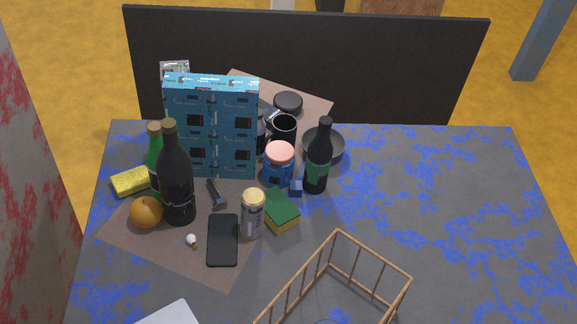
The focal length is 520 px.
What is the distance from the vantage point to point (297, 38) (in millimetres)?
1698

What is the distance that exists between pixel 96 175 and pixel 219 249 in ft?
3.986

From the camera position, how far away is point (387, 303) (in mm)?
1120

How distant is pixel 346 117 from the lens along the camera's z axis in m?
1.981

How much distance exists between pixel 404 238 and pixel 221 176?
473mm

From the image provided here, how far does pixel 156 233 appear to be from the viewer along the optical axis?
120.1cm

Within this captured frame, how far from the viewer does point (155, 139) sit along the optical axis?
111.5 cm

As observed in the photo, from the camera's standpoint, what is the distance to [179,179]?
1.092 m

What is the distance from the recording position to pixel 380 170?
138.4 cm

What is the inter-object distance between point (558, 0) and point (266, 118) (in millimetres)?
1811

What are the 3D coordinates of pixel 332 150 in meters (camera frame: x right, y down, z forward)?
(0.103, -0.028, 1.220)

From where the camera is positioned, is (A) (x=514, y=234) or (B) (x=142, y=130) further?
(B) (x=142, y=130)

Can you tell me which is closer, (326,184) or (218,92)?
(218,92)

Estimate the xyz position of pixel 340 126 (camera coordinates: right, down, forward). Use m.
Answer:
(0.146, -0.099, 1.481)

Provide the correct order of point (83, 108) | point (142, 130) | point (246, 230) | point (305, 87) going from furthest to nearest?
point (83, 108) > point (305, 87) > point (142, 130) > point (246, 230)

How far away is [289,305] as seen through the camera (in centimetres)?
110.9

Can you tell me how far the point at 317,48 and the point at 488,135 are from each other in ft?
1.999

